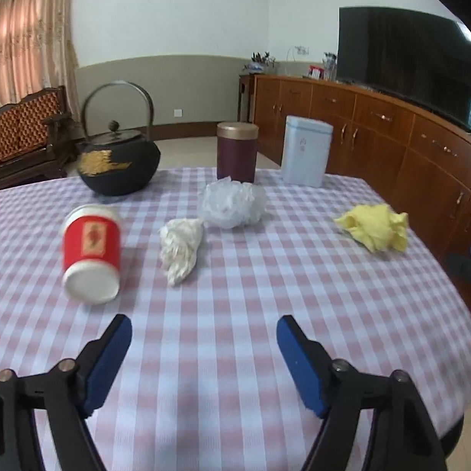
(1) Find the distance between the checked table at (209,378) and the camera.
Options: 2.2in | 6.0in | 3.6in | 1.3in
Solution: 6.0in
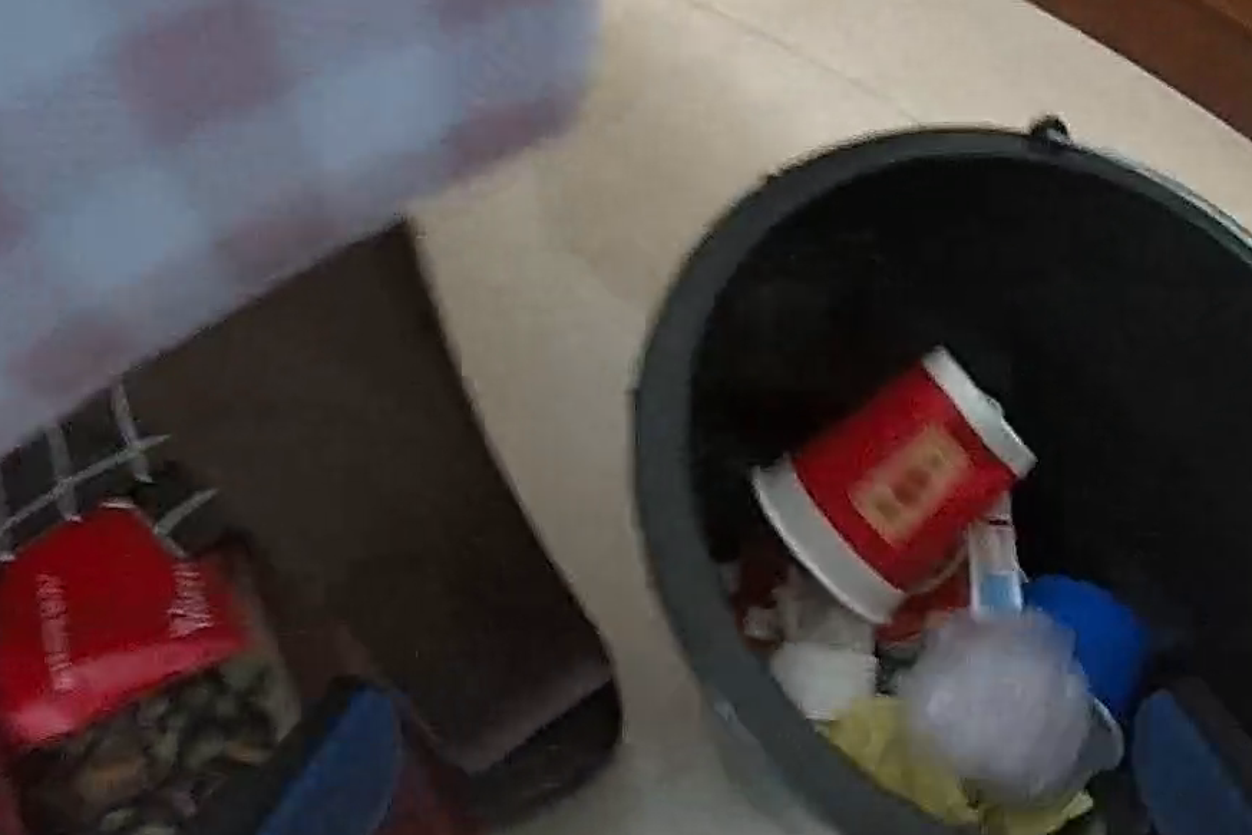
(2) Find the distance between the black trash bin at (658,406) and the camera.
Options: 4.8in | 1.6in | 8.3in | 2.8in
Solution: 8.3in
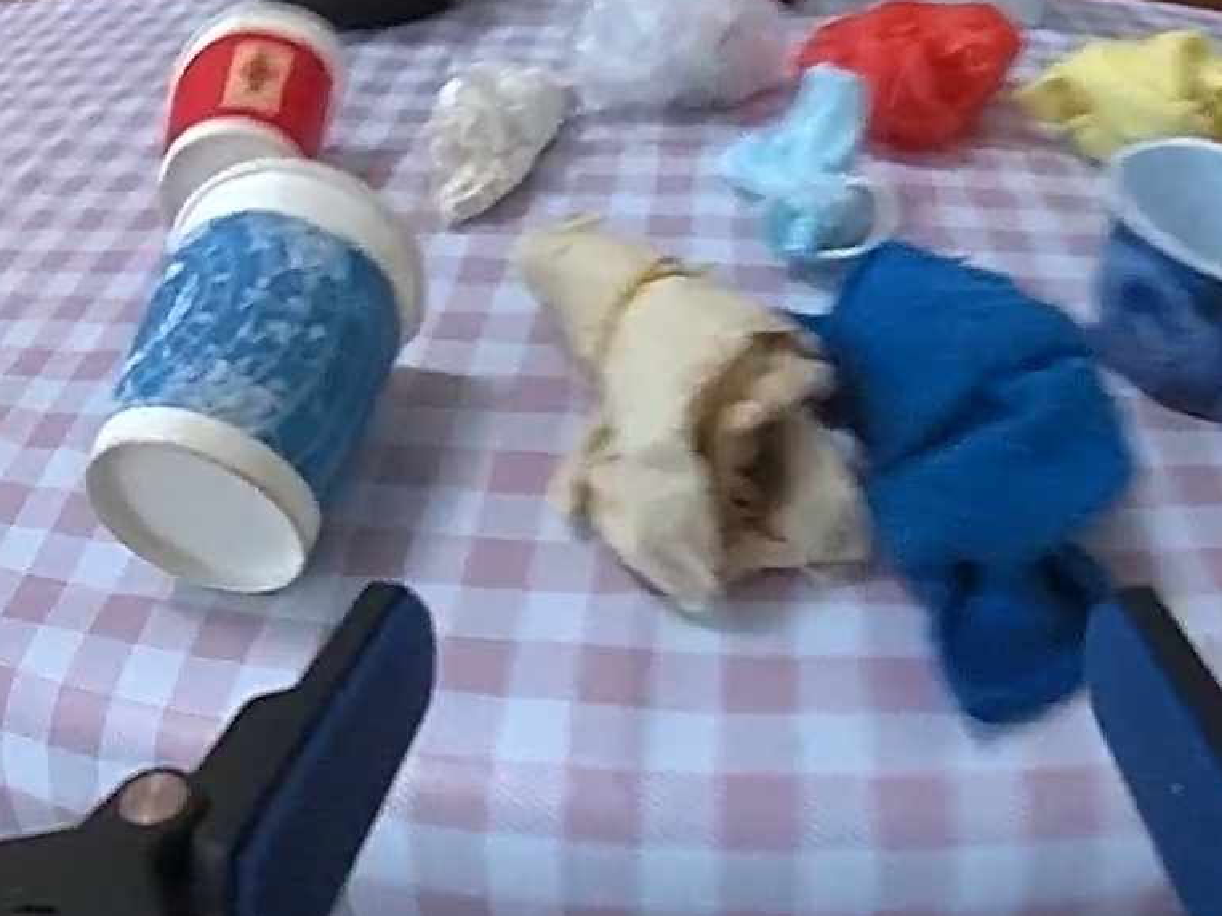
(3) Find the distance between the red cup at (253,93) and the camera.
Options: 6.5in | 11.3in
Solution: 11.3in
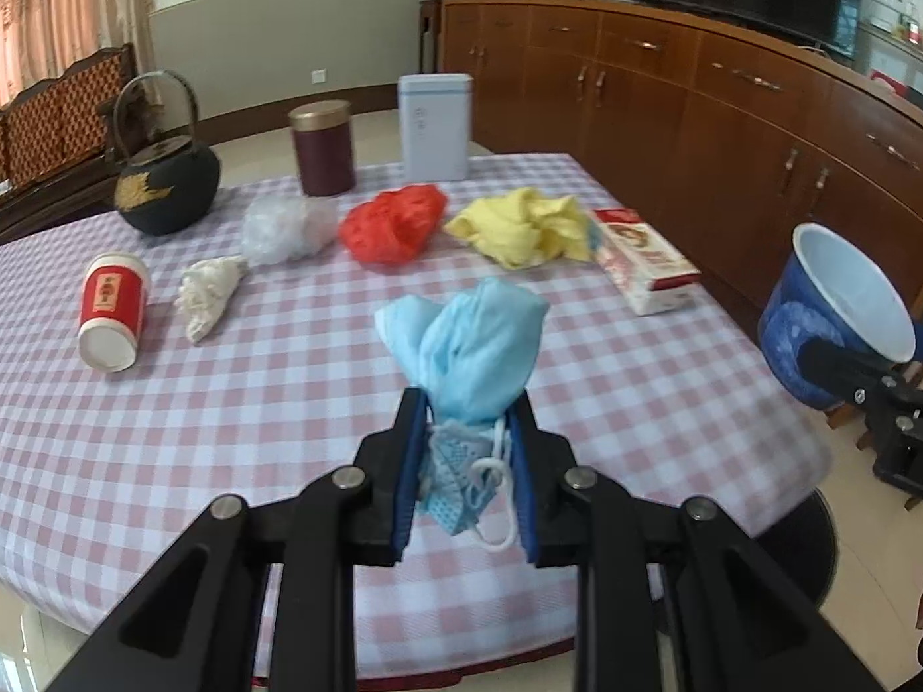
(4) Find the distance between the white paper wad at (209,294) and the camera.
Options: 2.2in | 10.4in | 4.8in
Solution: 10.4in
